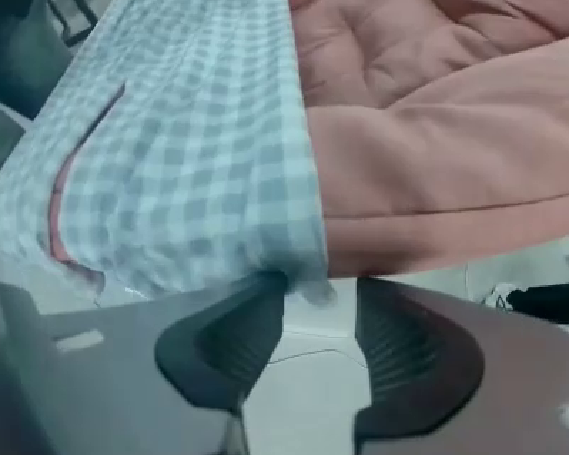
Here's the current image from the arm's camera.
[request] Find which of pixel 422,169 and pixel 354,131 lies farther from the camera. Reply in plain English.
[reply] I think pixel 354,131.
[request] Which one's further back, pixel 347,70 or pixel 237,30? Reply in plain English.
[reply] Pixel 347,70 lies farther out.
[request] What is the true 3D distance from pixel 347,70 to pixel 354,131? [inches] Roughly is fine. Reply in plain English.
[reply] ~10 inches
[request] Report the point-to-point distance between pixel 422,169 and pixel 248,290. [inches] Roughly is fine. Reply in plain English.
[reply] About 3 inches apart.
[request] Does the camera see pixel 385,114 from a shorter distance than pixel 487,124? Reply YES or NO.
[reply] NO
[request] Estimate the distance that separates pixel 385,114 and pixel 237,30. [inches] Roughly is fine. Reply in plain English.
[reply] Roughly 8 inches in a straight line.
